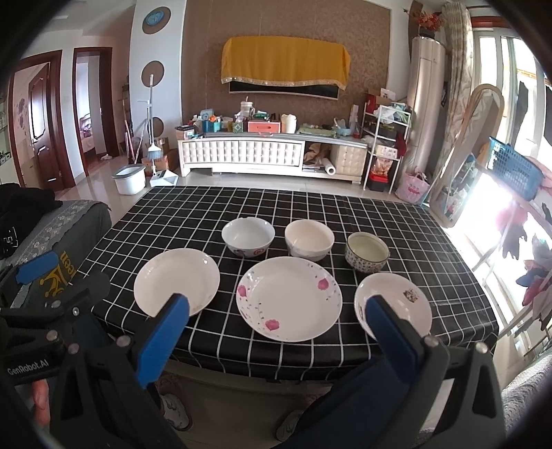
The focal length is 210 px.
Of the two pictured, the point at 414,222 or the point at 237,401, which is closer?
the point at 237,401

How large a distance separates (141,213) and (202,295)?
40.1 cm

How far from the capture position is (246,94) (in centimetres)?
162.6

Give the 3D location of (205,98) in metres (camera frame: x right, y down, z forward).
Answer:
(-0.676, -1.295, 1.644)

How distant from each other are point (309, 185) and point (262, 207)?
119.6cm

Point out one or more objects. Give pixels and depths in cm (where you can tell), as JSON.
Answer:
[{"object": "cream bowl", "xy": [309, 239], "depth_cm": 46.7}, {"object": "black checked cloth", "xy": [207, 211], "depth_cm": 58.6}, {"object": "small plate", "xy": [397, 304]}, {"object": "patterned bowl", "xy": [366, 251], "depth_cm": 42.9}, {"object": "TV cabinet", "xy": [273, 155], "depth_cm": 167.6}, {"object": "plain white plate", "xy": [177, 282], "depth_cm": 37.1}]

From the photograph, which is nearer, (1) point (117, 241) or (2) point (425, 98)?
(1) point (117, 241)

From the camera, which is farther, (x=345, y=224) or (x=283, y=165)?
(x=283, y=165)

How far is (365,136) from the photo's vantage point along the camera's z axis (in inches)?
64.99

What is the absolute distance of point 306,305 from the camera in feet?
1.168

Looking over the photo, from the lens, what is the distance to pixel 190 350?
279mm

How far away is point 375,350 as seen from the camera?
0.284m

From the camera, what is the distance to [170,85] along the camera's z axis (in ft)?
4.975

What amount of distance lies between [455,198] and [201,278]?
7.618 ft

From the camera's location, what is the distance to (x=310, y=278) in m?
0.393

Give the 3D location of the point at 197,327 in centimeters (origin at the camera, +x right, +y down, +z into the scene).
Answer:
(-13.1, 15.3, 30.9)

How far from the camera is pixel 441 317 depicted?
12.68 inches

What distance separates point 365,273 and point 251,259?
250 mm
